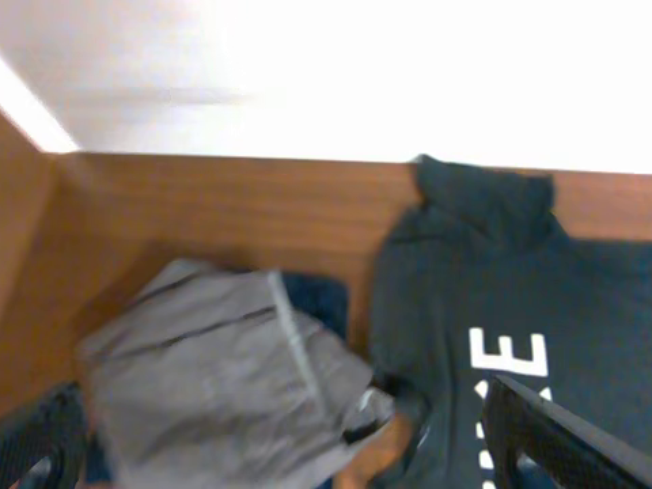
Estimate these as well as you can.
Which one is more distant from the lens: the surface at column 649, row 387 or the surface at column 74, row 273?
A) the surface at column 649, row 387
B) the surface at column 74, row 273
B)
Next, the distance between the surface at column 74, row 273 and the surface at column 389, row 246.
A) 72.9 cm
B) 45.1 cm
B)
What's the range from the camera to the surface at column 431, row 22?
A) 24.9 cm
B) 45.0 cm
B)
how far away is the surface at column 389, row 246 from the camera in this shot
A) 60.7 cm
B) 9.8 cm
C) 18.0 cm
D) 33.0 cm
A)
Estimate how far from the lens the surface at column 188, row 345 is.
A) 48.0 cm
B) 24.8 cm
A)
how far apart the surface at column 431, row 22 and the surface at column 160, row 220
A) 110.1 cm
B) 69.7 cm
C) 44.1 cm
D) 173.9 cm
C)
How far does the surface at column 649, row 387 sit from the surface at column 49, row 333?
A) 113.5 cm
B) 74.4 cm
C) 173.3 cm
B)
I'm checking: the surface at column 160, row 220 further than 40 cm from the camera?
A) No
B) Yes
B)
